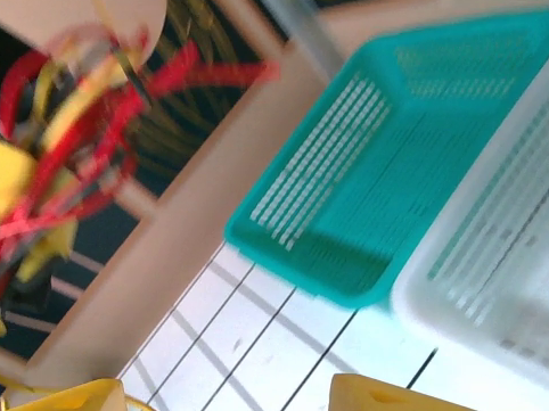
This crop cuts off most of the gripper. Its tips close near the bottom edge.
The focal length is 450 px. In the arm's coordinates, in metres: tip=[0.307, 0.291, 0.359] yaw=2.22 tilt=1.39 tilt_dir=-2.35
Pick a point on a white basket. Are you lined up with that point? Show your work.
White basket: at (490, 282)
Where the gripper would land if lowered straight down: below the image
Error right in the image ≈ 0.061 m
Error up in the image ≈ 0.226 m
Image right, in the arm's axes = (cos(yaw), sin(yaw)) = (cos(2.22), sin(2.22)) = (-0.605, 0.797)
Image up, in the arm's axes = (-sin(yaw), cos(yaw)) = (-0.797, -0.605)
Move = error right × image right + error up × image up = 0.061 × (-0.605, 0.797) + 0.226 × (-0.797, -0.605) = (-0.217, -0.088) m
Target = tip + move = (0.307, 0.291) + (-0.217, -0.088) = (0.090, 0.203) m
Length of the move = √((-0.217)² + (-0.088)²) = 0.234 m
Lined up (within 0.02 m)? 0.234 ≥ 0.02, so no
